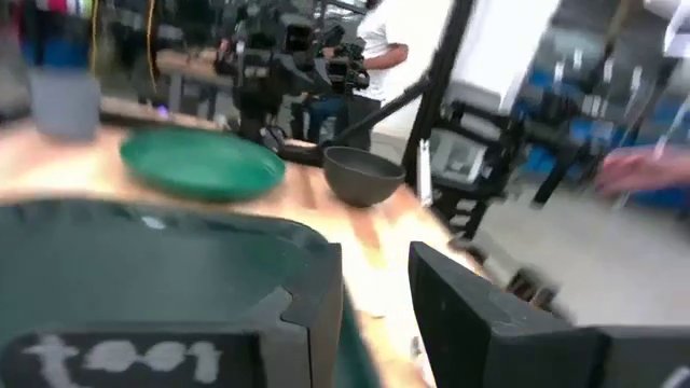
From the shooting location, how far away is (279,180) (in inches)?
24.71

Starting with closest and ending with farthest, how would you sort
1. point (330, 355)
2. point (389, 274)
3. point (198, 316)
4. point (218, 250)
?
1. point (330, 355)
2. point (198, 316)
3. point (218, 250)
4. point (389, 274)

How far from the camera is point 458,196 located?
0.951m

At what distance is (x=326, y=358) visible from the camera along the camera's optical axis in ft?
0.225

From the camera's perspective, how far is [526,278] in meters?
0.459

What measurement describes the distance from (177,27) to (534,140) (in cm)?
416.6

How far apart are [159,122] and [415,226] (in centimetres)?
60.4

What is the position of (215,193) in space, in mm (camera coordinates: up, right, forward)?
(7, -194, 511)

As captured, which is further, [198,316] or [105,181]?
[105,181]

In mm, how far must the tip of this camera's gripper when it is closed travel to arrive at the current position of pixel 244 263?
328

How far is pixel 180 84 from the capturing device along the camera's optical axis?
2.202 meters

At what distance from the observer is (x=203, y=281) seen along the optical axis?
1.176 ft

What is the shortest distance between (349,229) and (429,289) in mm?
494

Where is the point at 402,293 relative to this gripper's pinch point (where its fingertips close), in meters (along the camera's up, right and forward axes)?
(-0.103, 0.060, 0.337)

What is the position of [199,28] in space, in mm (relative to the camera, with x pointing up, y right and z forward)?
(1889, -1646, 3864)

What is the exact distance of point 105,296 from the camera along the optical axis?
0.310m

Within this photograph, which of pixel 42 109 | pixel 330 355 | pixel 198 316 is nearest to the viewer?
pixel 330 355

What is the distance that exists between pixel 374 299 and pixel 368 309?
0.082ft

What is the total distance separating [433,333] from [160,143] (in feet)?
2.195

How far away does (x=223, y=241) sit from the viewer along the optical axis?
43.2cm

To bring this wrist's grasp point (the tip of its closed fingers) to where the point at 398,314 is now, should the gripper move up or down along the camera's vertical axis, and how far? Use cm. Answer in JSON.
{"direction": "down", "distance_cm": 11.7}

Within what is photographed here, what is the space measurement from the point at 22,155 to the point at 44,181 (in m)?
0.098

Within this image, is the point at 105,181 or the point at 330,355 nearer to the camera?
the point at 330,355

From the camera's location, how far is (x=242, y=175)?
654 millimetres

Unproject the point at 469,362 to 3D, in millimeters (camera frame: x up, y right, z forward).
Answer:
(-32, 23, 67)

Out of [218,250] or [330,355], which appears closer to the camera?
[330,355]

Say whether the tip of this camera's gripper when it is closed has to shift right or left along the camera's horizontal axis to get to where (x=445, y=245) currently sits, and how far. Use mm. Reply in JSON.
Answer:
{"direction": "right", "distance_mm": 164}
